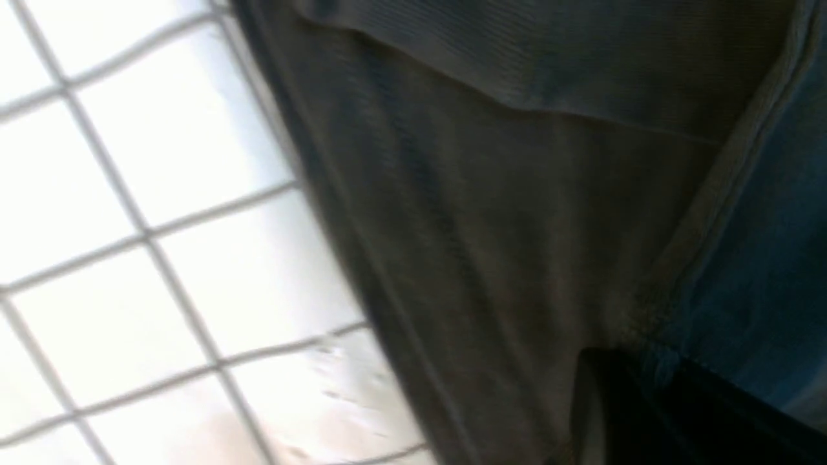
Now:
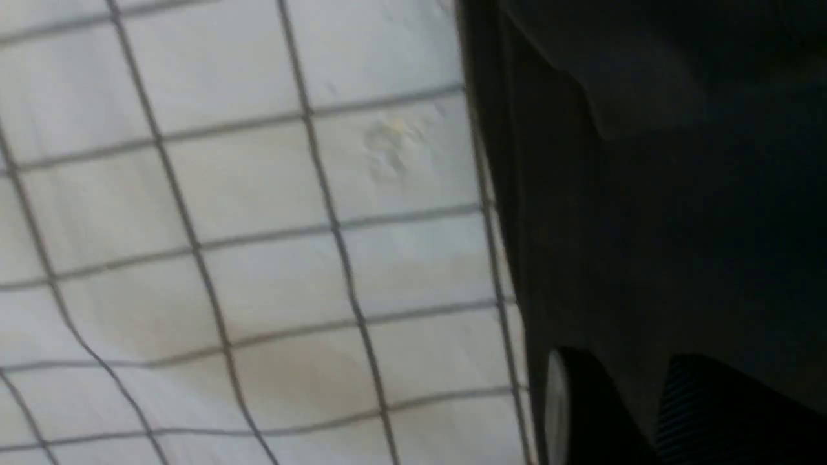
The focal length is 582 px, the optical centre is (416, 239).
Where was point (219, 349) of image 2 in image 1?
out of view
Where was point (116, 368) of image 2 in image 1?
out of view
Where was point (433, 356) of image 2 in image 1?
out of view
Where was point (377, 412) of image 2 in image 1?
out of view
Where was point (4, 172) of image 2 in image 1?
out of view
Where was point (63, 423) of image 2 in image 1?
out of view
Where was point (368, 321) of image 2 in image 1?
out of view
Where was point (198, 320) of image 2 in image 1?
out of view
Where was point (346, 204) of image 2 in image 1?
out of view
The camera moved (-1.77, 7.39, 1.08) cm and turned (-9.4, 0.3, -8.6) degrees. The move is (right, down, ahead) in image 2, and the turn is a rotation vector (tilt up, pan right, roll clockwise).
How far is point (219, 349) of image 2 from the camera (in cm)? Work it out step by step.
In image 1: out of view, so can't triangulate
Estimated depth ≈ 20.7 cm
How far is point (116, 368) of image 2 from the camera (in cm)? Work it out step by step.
In image 1: out of view, so can't triangulate
Estimated depth ≈ 21.4 cm
